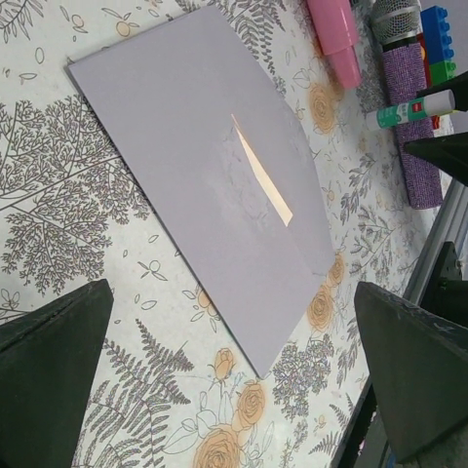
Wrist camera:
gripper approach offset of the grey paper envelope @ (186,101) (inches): 6
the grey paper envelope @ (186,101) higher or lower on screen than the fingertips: higher
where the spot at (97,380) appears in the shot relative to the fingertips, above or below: below
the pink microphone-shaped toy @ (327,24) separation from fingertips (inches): 12
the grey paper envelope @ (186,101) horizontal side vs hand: left
